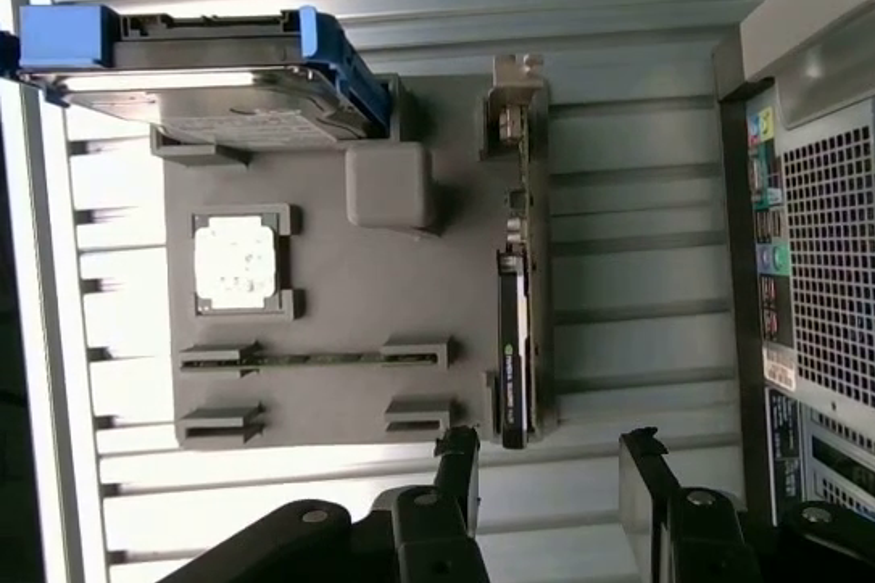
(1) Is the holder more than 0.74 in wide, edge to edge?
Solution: Yes
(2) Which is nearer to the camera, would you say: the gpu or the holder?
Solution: The holder
